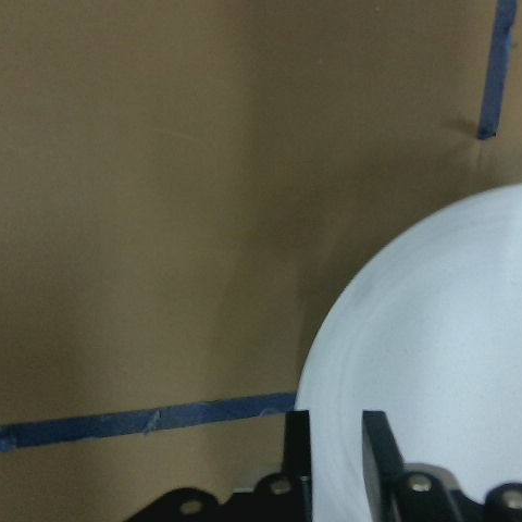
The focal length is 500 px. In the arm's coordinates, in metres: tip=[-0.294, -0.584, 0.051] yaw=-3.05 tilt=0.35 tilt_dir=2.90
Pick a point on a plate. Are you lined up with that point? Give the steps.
Plate: pixel (487, 328)
Going straight down, the gripper lands at: (283, 371)
Gap right in the picture ≈ 0.097 m
Gap up in the picture ≈ 0.008 m
Picture right, in the arm's axes = (cos(yaw), sin(yaw)) = (cos(-3.05), sin(-3.05)) = (-0.996, -0.091)
Picture up, in the arm's axes = (-sin(yaw), cos(yaw)) = (0.091, -0.996)
Move = gap right × picture right + gap up × picture up = 0.097 × (-0.996, -0.091) + 0.008 × (0.091, -0.996) = (-0.096, -0.017) m
Goal = tip + move = (-0.294, -0.584) + (-0.096, -0.017) = (-0.390, -0.601) m
Length of the move = √((-0.096)² + (-0.017)²) = 0.097 m
Lined up (within 0.02 m)? 0.097 ≥ 0.02, so no
